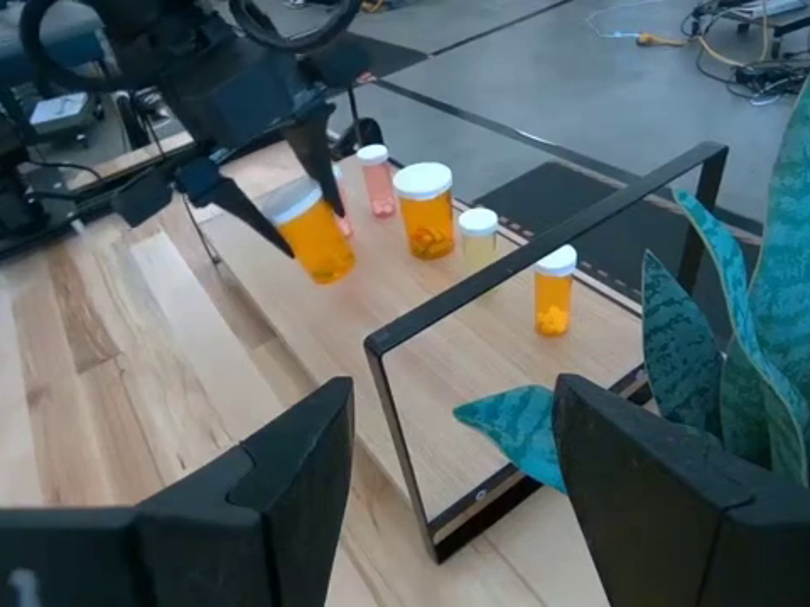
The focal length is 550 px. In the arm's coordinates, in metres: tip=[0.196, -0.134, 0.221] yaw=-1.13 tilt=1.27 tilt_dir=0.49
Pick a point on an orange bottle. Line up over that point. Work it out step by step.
Orange bottle: at (318, 236)
Going straight down, the gripper lands: below the image
Gap right in the image ≈ -0.087 m
Gap up in the image ≈ 0.253 m
Image right, in the arm's axes = (cos(yaw), sin(yaw)) = (cos(-1.13), sin(-1.13)) = (0.427, -0.904)
Image up, in the arm's axes = (-sin(yaw), cos(yaw)) = (0.904, 0.427)
Move = gap right · image right + gap up · image up = -0.087 · (0.427, -0.904) + 0.253 · (0.904, 0.427) = (0.192, 0.187) m
Target = tip + move = (0.196, -0.134) + (0.192, 0.187) = (0.388, 0.053) m
Length of the move = √(0.192² + 0.187²) = 0.268 m
Already lined up (within 0.02 m)? 0.268 ≥ 0.02, so no
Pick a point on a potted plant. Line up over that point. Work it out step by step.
Potted plant: at (804, 321)
Going straight down, the gripper lands: below the image
Gap right in the image ≈ 0.128 m
Gap up in the image ≈ 0.080 m
Image right, in the arm's axes = (cos(yaw), sin(yaw)) = (cos(-1.13), sin(-1.13)) = (0.427, -0.904)
Image up, in the arm's axes = (-sin(yaw), cos(yaw)) = (0.904, 0.427)
Move = gap right · image right + gap up · image up = 0.128 · (0.427, -0.904) + 0.080 · (0.904, 0.427) = (0.127, -0.082) m
Target = tip + move = (0.196, -0.134) + (0.127, -0.082) = (0.323, -0.216) m
Length of the move = √(0.127² + (-0.082)²) = 0.151 m
Already lined up (within 0.02 m)? 0.151 ≥ 0.02, so no
